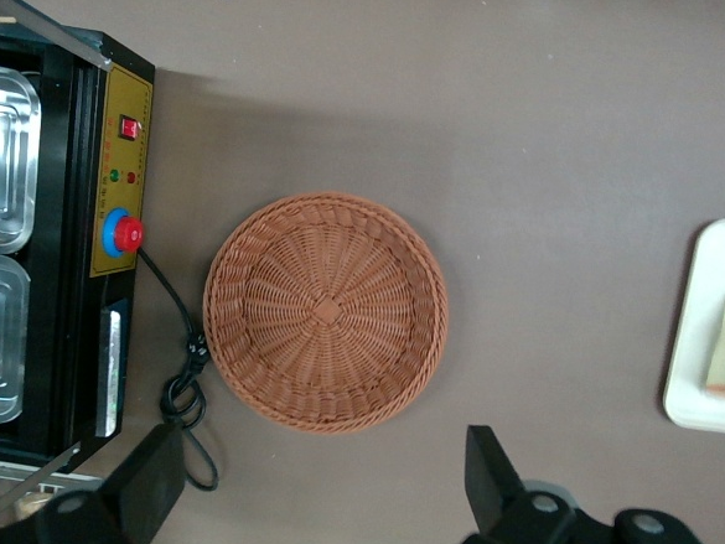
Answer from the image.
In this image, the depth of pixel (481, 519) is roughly 0.125 m.
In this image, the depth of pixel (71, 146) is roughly 0.492 m.
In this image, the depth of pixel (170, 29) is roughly 0.599 m.
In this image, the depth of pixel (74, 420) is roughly 0.540 m.
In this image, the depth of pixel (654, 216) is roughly 0.592 m.
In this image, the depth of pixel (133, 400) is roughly 0.657 m.
